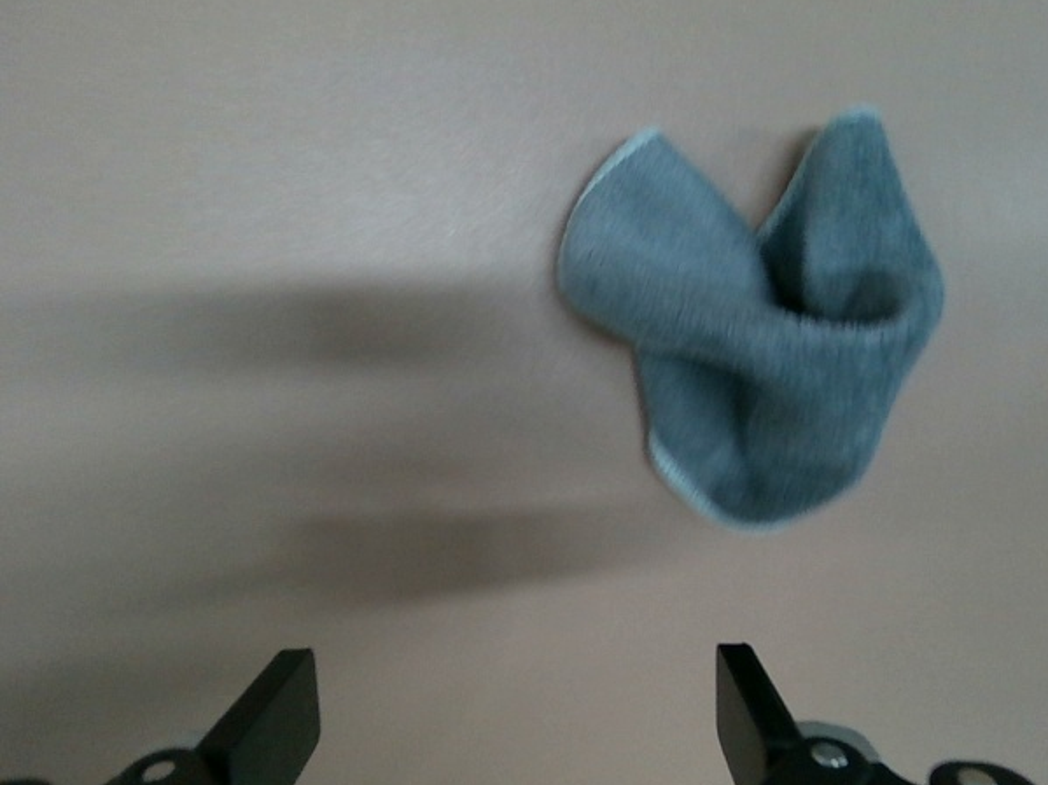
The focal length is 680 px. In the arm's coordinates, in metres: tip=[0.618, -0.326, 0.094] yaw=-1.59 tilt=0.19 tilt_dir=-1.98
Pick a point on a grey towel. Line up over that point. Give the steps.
Grey towel: pixel (779, 338)
Spot straight below the gripper: (486, 511)
Error right in the picture ≈ 0.091 m
Error up in the picture ≈ 0.070 m
Picture right, in the arm's axes = (cos(yaw), sin(yaw)) = (cos(-1.59), sin(-1.59)) = (-0.019, -1.000)
Picture up, in the arm's axes = (-sin(yaw), cos(yaw)) = (1.000, -0.019)
Move = error right · picture right + error up · picture up = 0.091 · (-0.019, -1.000) + 0.070 · (1.000, -0.019) = (0.068, -0.092) m
Target = tip + move = (0.618, -0.326) + (0.068, -0.092) = (0.686, -0.418) m
Distance to move = √(0.068² + (-0.092)²) = 0.114 m
Already lined up (within 0.02 m)? 0.114 ≥ 0.02, so no
